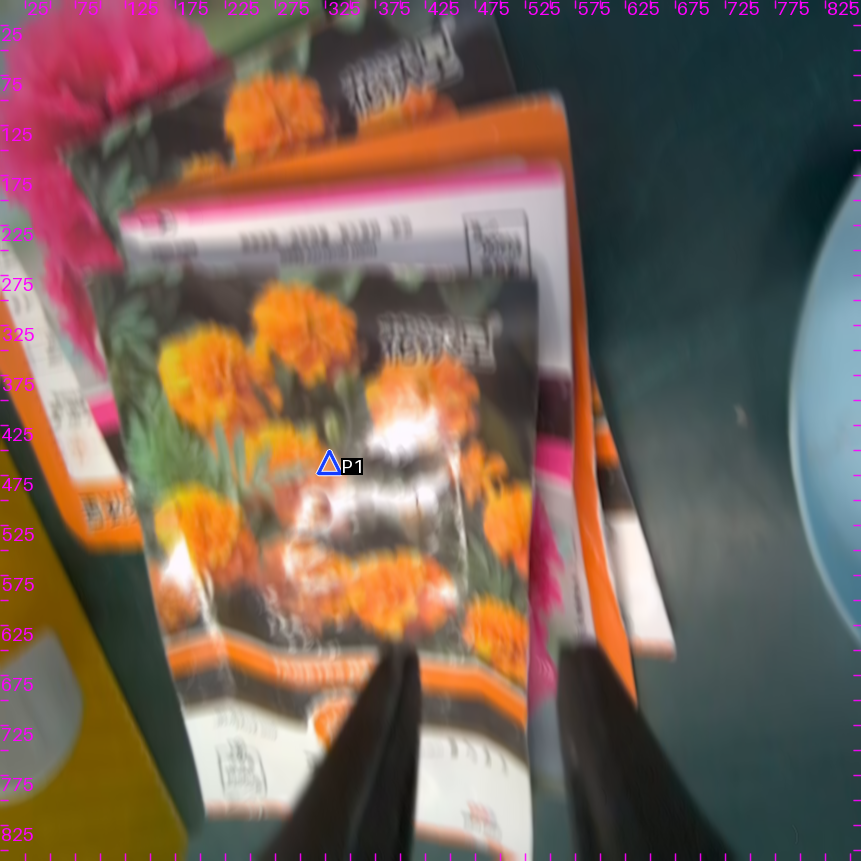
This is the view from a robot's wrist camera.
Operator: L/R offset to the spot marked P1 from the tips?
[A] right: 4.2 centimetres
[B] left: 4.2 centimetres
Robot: [B]
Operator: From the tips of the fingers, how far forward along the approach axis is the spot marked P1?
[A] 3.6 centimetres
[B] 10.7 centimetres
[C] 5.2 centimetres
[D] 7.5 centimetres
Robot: [C]
